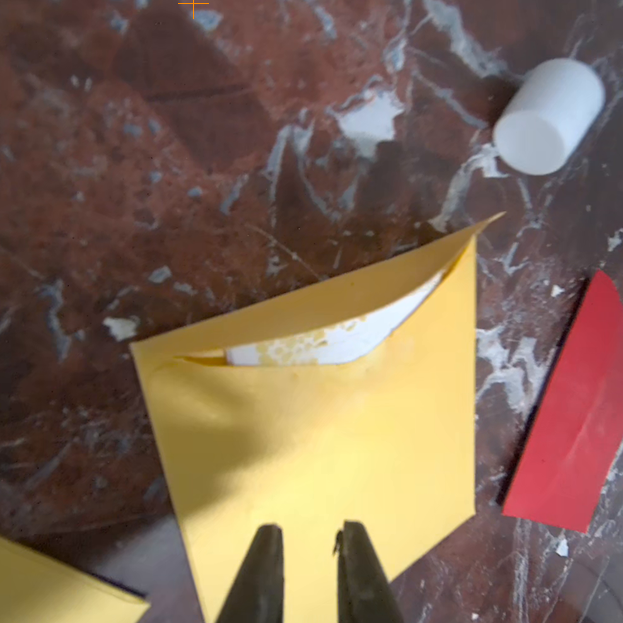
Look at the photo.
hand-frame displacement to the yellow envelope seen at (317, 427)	0 centimeters right, 1 centimeter up and 3 centimeters forward
